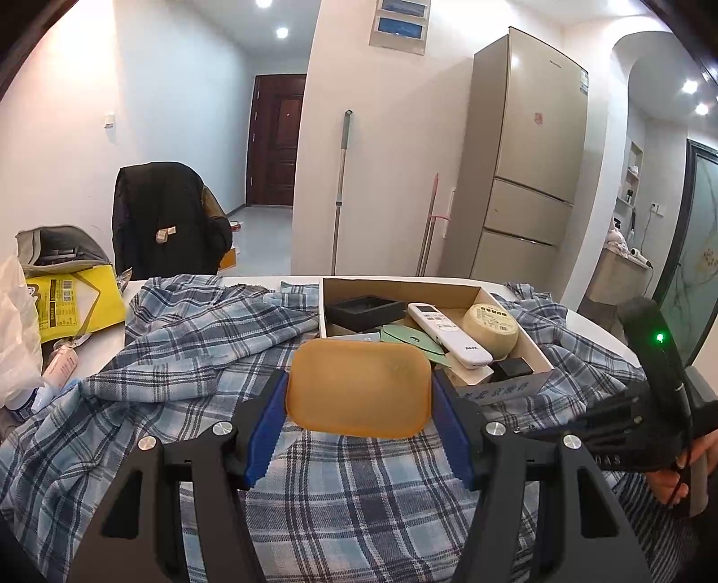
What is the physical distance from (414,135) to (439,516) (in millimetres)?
1652

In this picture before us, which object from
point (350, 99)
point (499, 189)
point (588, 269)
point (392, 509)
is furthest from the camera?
point (588, 269)

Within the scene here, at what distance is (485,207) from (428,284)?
1.001m

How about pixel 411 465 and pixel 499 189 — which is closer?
pixel 411 465

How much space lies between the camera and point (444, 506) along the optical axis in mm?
153

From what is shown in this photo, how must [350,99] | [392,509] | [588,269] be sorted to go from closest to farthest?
1. [392,509]
2. [350,99]
3. [588,269]

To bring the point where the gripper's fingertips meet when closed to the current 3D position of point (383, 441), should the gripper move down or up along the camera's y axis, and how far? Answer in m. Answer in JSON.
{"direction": "down", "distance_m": 0.079}

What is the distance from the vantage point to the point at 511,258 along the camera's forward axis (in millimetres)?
1217

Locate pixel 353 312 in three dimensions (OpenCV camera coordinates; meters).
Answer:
(-0.006, 0.010, 0.281)

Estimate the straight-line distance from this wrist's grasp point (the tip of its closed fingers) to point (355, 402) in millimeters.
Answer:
28

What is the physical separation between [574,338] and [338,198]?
1.409 m

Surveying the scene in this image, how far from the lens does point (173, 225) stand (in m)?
1.039

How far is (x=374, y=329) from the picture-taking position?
0.286 meters

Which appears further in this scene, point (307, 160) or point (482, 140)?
point (307, 160)

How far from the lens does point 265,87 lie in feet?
9.943

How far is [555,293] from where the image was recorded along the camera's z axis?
4.874 ft

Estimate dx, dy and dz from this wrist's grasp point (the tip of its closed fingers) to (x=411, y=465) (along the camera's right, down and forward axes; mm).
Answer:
(41, 92, 56)

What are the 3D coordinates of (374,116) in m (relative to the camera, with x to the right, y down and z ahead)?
(0.089, -1.041, 1.289)

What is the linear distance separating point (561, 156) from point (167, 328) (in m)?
1.563

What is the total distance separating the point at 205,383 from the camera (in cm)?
21.4

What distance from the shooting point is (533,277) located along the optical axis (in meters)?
1.273

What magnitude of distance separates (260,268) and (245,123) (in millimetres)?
2706

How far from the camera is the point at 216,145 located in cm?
253.5

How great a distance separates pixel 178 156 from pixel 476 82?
2430 mm

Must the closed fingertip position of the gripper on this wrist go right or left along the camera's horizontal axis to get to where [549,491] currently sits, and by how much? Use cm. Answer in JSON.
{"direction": "right", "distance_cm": 5.3}

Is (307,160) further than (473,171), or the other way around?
(307,160)

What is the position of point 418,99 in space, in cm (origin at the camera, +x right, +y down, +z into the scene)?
(33.9, -115.6, 123.2)
